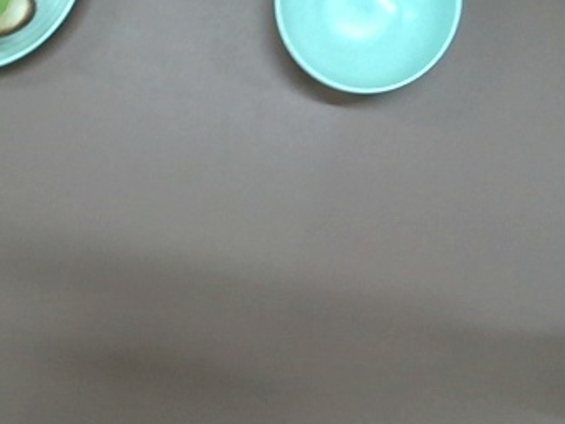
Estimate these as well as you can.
Give the depth of the point at 463,365 relative to the camera. [centimetres]
56.5
Let me know the depth of the point at 143,187. [centimetres]
51.8
At what distance from the camera does the point at 449,25 appear? [centimetres]
48.9
what depth is the point at 497,345 at
[centimetres]
56.7
